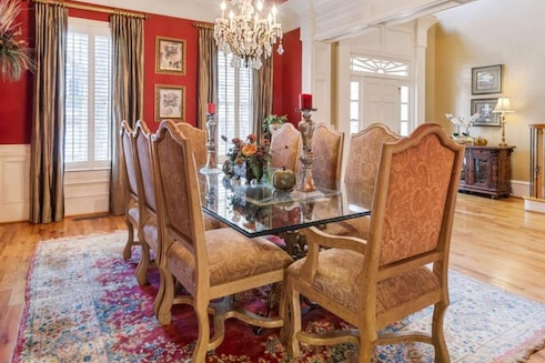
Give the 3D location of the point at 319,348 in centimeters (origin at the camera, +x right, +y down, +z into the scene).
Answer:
(25, 88, 201)

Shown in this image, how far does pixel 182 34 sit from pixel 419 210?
4.92 metres

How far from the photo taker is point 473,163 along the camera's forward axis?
670 centimetres

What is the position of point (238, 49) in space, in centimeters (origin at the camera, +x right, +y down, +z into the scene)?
(-31, -119, 347)

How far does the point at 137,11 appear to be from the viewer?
522 cm

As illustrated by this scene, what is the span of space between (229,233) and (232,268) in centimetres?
35

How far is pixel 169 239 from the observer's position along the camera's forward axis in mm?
2190

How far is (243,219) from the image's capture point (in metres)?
1.94

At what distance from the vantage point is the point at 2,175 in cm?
469

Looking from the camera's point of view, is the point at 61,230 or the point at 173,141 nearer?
the point at 173,141

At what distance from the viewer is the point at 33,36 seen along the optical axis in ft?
15.4

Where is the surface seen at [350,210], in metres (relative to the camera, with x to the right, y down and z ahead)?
(0.43, 0.16, 2.07)

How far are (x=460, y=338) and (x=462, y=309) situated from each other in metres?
0.38

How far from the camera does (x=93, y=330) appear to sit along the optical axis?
88.3 inches

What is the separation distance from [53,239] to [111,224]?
0.71 m

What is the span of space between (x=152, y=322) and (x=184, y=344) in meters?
0.35

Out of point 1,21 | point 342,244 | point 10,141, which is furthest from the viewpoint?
point 10,141

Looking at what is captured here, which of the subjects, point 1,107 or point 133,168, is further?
point 1,107

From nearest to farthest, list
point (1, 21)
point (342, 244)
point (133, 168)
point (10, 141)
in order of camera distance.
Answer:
point (342, 244), point (133, 168), point (1, 21), point (10, 141)

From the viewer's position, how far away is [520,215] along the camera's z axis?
512 cm

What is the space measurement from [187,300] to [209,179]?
130 cm

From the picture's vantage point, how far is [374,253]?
1.46m

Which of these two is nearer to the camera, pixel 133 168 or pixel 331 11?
pixel 133 168
